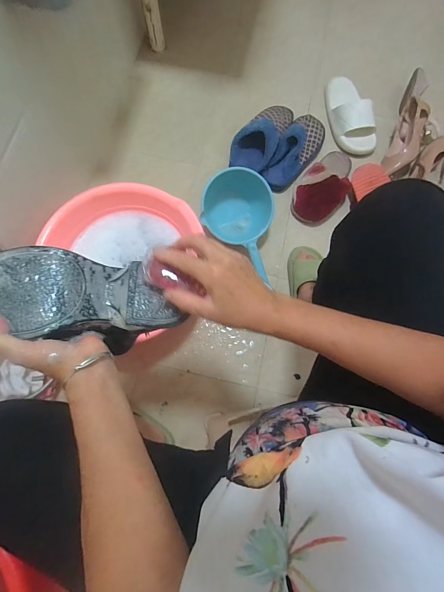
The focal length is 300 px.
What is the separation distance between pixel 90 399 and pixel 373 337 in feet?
0.94

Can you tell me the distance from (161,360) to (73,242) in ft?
1.18

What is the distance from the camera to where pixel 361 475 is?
19.6cm

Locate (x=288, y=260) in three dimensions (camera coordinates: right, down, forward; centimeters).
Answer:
(18.5, -9.9, 83.6)

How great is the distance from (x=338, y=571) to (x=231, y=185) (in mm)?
796

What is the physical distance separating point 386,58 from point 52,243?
47.06 inches

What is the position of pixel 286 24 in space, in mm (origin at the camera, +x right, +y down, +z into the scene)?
(232, -979, 1083)

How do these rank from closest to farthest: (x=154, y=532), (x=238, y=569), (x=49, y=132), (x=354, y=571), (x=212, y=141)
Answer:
(x=354, y=571)
(x=238, y=569)
(x=154, y=532)
(x=49, y=132)
(x=212, y=141)

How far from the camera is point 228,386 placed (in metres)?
0.77

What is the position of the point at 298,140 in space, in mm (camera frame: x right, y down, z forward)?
(219, -443, 857)

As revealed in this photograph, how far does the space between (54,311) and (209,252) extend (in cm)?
18.0

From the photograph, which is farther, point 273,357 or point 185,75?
point 185,75

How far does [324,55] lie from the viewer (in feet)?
3.42

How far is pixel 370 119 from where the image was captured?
0.90 meters

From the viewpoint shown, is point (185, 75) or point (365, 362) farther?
point (185, 75)

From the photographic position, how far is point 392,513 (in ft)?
0.56

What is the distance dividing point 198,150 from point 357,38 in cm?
71.8

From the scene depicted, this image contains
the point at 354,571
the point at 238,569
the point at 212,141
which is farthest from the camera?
the point at 212,141

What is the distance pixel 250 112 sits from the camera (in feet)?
3.25

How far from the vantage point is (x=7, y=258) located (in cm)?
32.7

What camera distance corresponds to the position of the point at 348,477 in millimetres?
199

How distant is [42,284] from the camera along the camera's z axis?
329 mm

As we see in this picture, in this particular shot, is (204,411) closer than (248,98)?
Yes
